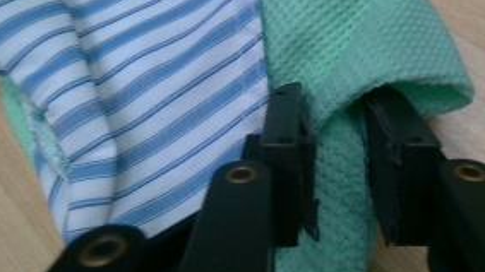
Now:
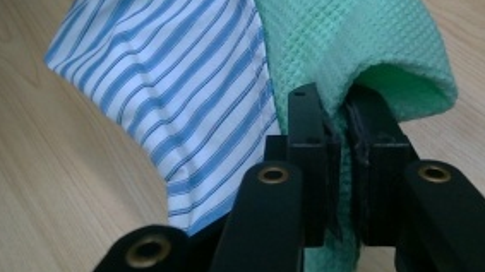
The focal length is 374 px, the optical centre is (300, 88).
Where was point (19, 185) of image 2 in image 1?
out of view
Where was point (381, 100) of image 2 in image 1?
on the gripper
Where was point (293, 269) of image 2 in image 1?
on the gripper
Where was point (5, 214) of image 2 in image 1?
out of view
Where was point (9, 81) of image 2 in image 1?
out of view
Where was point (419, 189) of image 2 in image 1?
on the gripper
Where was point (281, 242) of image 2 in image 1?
on the gripper
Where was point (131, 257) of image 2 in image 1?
on the gripper
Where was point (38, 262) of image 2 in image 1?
out of view
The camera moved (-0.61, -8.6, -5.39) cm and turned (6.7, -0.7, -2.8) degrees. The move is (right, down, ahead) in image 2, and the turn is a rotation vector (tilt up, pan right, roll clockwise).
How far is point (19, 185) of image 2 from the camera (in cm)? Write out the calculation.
In image 1: out of view, so can't triangulate
Depth ≈ 21.0 cm
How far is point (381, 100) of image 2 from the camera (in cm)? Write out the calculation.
In image 1: it moves with the camera, so can't triangulate
Depth ≈ 9.1 cm
